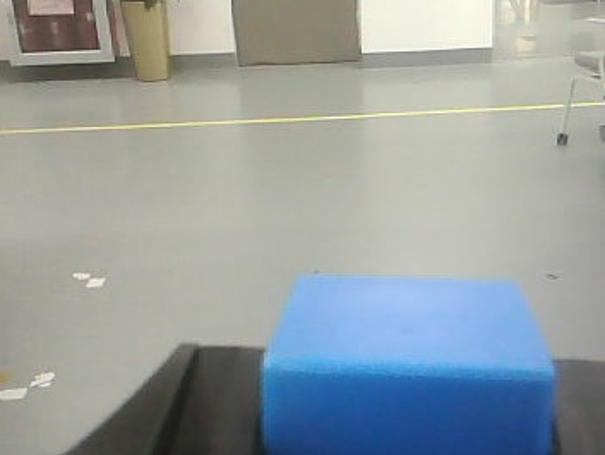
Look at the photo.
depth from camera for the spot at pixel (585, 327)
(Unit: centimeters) 219.7 cm
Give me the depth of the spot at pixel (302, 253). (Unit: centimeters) 278.3 cm
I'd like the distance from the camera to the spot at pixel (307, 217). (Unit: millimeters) 3092 mm
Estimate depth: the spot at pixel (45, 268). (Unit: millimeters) 2818 mm
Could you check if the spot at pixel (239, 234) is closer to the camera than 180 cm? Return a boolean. false
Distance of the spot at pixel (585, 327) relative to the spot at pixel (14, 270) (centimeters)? 177.5 cm
